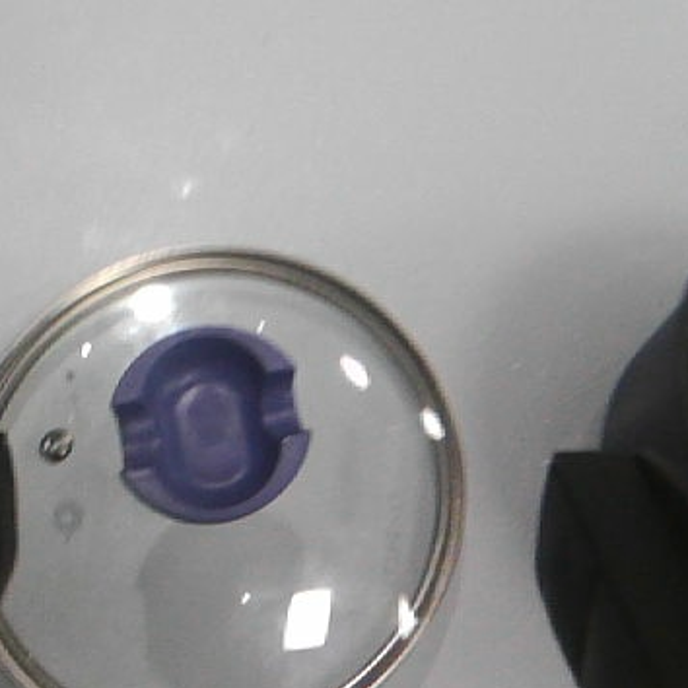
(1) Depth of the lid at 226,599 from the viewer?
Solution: 310 mm
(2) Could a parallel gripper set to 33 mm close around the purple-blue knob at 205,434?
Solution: No
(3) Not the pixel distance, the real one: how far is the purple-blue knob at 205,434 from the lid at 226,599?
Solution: 67 mm
